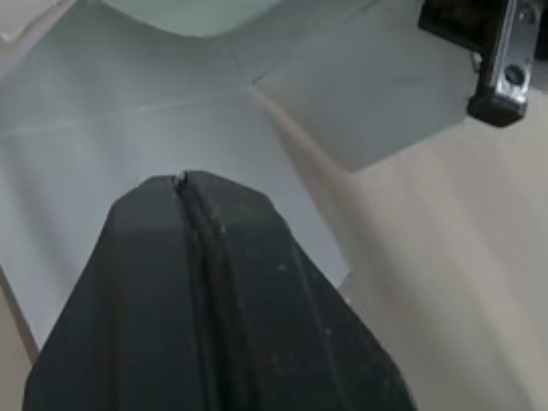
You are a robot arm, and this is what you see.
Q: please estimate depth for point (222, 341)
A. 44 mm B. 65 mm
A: B
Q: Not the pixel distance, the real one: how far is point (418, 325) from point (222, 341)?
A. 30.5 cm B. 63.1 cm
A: A
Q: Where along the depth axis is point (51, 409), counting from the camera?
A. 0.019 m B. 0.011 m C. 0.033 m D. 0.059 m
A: D
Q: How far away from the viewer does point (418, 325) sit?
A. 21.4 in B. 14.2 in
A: B
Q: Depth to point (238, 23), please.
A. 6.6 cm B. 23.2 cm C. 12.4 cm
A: B
